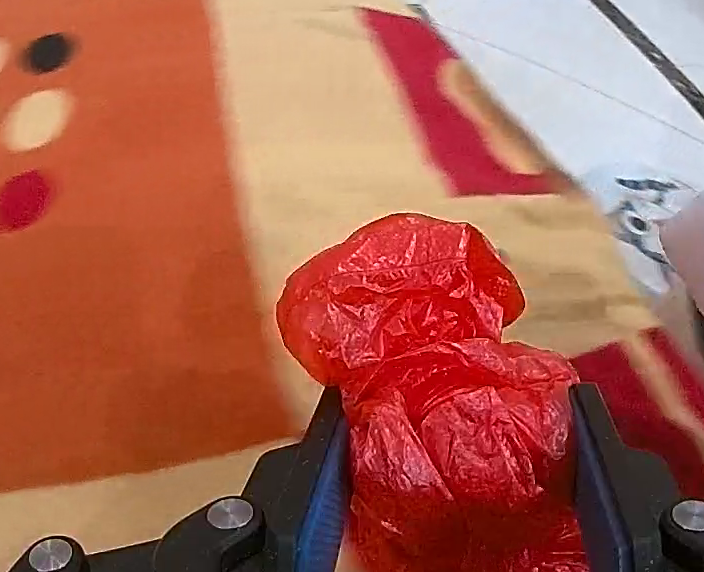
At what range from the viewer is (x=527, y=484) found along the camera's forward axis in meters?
0.098

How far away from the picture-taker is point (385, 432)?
102mm

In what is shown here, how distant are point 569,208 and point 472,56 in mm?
1018

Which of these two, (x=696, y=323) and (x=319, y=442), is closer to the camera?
(x=319, y=442)

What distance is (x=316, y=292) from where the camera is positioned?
11.8cm

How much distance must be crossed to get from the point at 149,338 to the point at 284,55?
6.46 inches

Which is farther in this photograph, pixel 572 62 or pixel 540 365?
pixel 572 62

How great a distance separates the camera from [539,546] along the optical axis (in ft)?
0.336

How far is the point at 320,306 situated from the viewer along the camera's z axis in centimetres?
11.7

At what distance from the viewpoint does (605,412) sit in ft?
0.332

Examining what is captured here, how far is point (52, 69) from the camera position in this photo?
0.871ft

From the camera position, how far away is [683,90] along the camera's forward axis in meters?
1.245

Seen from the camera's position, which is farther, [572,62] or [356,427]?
[572,62]

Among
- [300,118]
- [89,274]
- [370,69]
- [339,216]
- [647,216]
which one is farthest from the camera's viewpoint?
[647,216]

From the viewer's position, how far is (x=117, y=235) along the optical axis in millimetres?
216

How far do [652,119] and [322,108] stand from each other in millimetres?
1118

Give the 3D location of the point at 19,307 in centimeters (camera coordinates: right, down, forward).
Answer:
(-11.8, 0.9, 19.4)

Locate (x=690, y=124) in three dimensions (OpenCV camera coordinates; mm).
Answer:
(730, -353, 1166)

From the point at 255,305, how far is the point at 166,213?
0.053 m

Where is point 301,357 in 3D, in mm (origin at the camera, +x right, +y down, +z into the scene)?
(-10, 14, 120)

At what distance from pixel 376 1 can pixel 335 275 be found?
0.274 m

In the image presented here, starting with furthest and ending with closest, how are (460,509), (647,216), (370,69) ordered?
(647,216)
(370,69)
(460,509)
